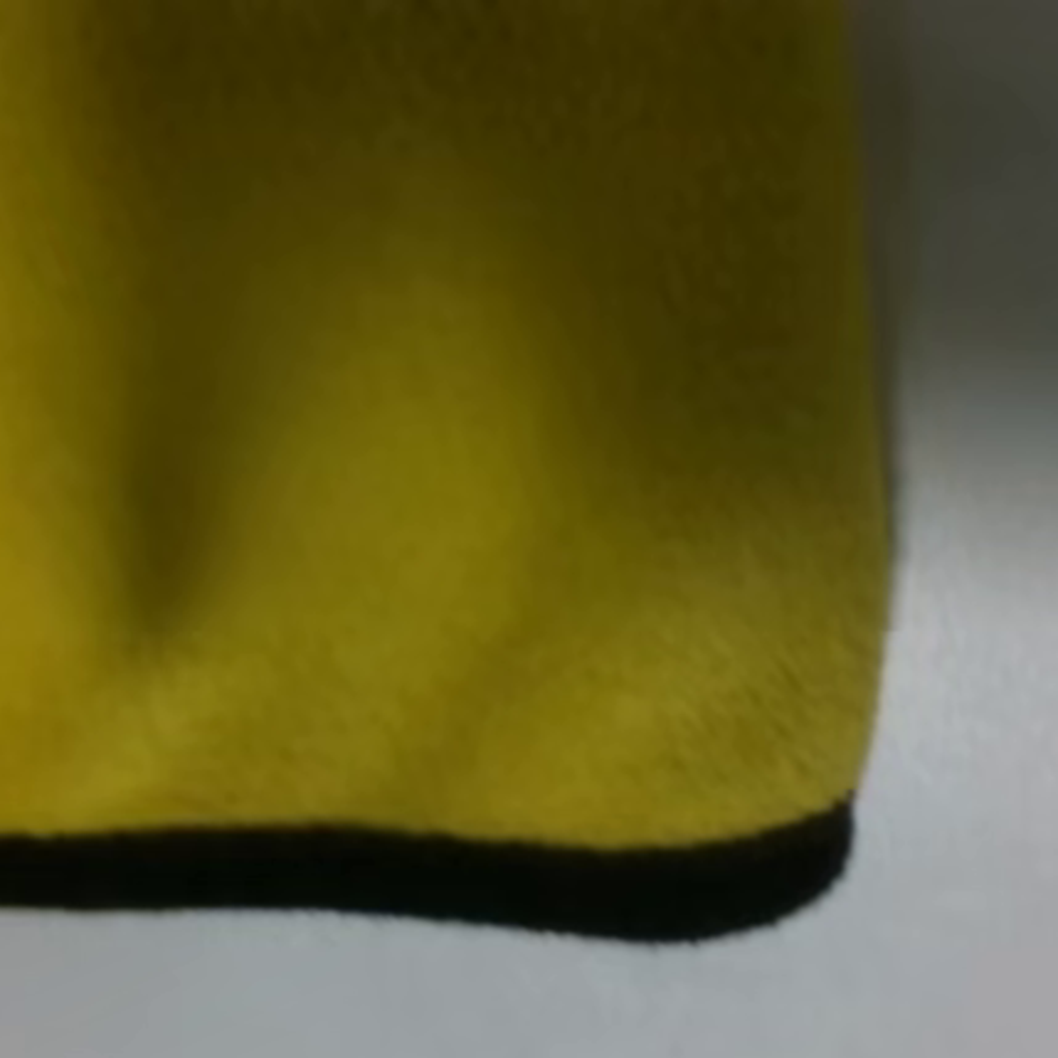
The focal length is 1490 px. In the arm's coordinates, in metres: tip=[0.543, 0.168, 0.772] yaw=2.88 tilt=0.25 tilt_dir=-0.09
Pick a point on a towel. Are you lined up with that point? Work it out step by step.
Towel: at (329, 874)
Spot straight below the gripper: (628, 738)
Error right in the picture ≈ -0.036 m
Error up in the picture ≈ -0.025 m
Picture right, in the arm's axes = (cos(yaw), sin(yaw)) = (cos(2.88), sin(2.88)) = (-0.966, 0.259)
Picture up, in the arm's axes = (-sin(yaw), cos(yaw)) = (-0.259, -0.966)
Move = error right · picture right + error up · picture up = -0.036 · (-0.966, 0.259) + (-0.025) · (-0.259, -0.966) = (0.041, 0.015) m
Target = tip + move = (0.543, 0.168) + (0.041, 0.015) = (0.584, 0.183) m
Length of the move = √(0.041² + 0.015²) = 0.044 m
Lined up (within 0.02 m)? 0.044 ≥ 0.02, so no
